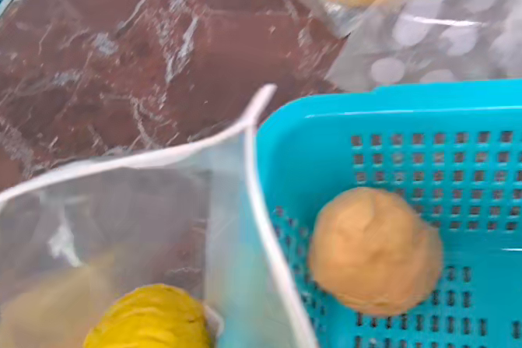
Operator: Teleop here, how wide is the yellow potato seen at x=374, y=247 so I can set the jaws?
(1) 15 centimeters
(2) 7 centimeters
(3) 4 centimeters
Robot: (2) 7 centimeters
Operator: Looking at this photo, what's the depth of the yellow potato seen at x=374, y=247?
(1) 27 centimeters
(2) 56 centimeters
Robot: (1) 27 centimeters
